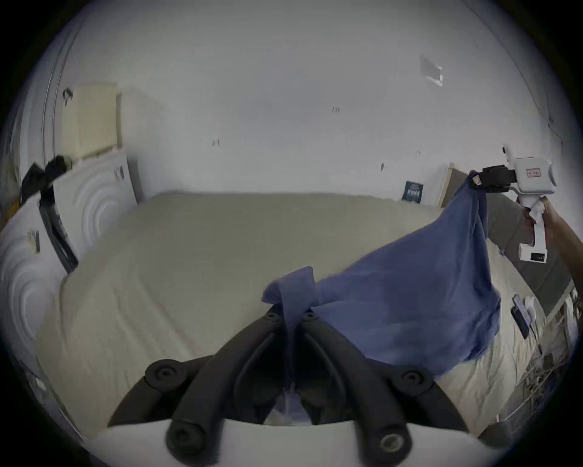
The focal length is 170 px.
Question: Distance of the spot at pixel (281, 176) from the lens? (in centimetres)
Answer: 92.9 cm or so.

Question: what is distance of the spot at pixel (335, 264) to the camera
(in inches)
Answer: 17.3 in or so.

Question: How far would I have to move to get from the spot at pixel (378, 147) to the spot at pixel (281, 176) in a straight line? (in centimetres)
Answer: I get 60.2 cm.

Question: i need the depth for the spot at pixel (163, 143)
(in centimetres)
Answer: 75.8 cm or so.

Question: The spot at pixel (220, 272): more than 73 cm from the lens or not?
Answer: no

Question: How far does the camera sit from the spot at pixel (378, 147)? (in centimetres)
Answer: Looks like 85.1 cm.

